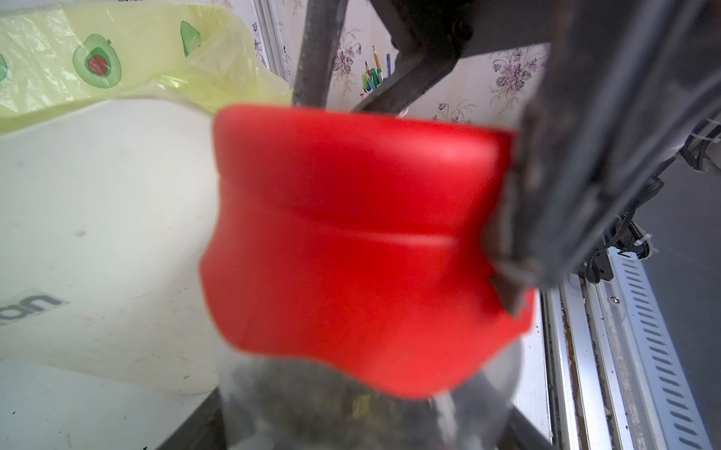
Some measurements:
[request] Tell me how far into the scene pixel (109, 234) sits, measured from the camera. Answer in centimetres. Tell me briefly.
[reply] I'd estimate 12 centimeters.
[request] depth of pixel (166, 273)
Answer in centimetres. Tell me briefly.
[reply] About 15 centimeters.
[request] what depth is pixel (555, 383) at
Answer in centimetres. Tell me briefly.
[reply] Roughly 30 centimeters from the viewpoint.
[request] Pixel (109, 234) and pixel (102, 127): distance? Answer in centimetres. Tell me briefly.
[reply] Just about 5 centimeters.
